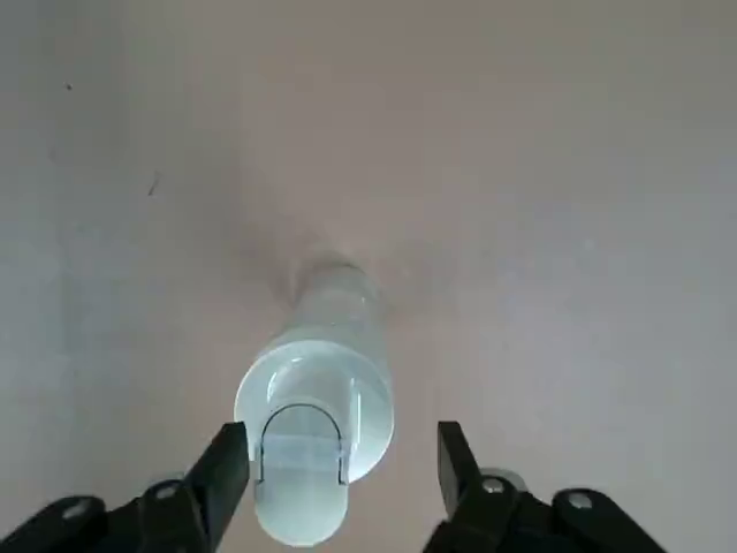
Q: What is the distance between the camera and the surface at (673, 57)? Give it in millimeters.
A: About 354 mm from the camera.
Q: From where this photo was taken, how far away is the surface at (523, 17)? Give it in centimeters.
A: About 34.8 cm.
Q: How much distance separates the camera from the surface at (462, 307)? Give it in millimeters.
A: It's about 384 mm away.
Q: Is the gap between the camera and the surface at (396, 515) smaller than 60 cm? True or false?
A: true
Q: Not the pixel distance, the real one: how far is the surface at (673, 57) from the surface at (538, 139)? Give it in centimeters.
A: I'd say 12.3 cm.
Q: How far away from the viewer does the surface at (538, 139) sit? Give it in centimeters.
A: Maybe 36.3 cm.
